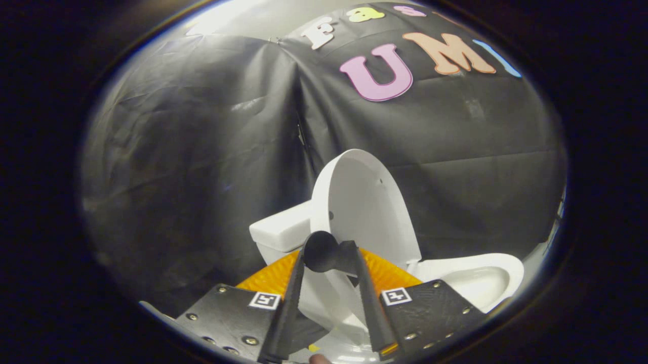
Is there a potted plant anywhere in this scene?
No, there is no potted plant in view.
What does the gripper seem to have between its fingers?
It seems to have a dark, rounded object between the tips of its fingers.
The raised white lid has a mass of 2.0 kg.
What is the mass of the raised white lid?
The raised white lid has a mass of 2.0 kg.
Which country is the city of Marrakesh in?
Marrakesh is in Morocco.
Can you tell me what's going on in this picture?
A gripper with black fingers and orange parts is in front of a white toilet with its lid raised, against a black cloth backdrop with colourful letters on it.
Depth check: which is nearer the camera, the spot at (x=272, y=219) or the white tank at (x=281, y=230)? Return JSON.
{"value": "white tank at (x=281, y=230)"}
